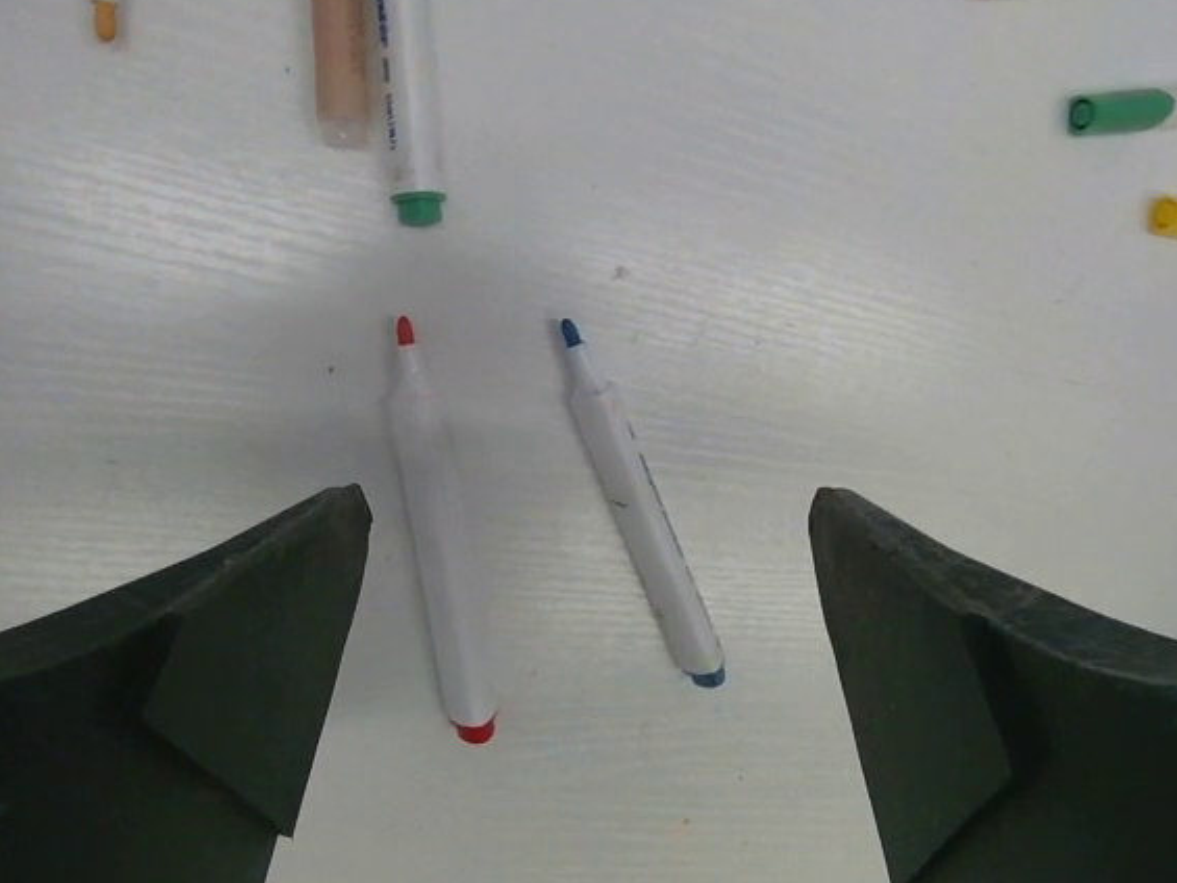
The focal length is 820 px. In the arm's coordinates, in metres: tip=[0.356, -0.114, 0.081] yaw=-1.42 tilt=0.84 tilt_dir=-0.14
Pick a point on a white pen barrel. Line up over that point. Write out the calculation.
White pen barrel: at (607, 434)
Spot straight below the gripper: (518, 452)
Error right in the image: about 0.022 m
Error up in the image: about 0.005 m
Image right, in the arm's axes = (cos(yaw), sin(yaw)) = (cos(-1.42), sin(-1.42)) = (0.150, -0.989)
Image up, in the arm's axes = (-sin(yaw), cos(yaw)) = (0.989, 0.150)
Move = error right * image right + error up * image up = 0.022 * (0.150, -0.989) + 0.005 * (0.989, 0.150) = (0.008, -0.021) m
Goal = tip + move = (0.356, -0.114) + (0.008, -0.021) = (0.364, -0.135) m
Length of the move = sqrt(0.008^2 + (-0.021)^2) = 0.022 m
Lined up already (within 0.02 m)? 0.022 >= 0.02, so no
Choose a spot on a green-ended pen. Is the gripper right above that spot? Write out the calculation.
Green-ended pen: at (1121, 111)
Spot straight below the gripper: (518, 452)
Error right in the image: about 0.185 m
Error up in the image: about 0.098 m
Image right, in the arm's axes = (cos(yaw), sin(yaw)) = (cos(-1.42), sin(-1.42)) = (0.150, -0.989)
Image up, in the arm's axes = (-sin(yaw), cos(yaw)) = (0.989, 0.150)
Move = error right * image right + error up * image up = 0.185 * (0.150, -0.989) + 0.098 * (0.989, 0.150) = (0.125, -0.168) m
Goal = tip + move = (0.356, -0.114) + (0.125, -0.168) = (0.481, -0.282) m
Length of the move = sqrt(0.125^2 + (-0.168)^2) = 0.209 m
Lined up (within 0.02 m)? 0.209 >= 0.02, so no
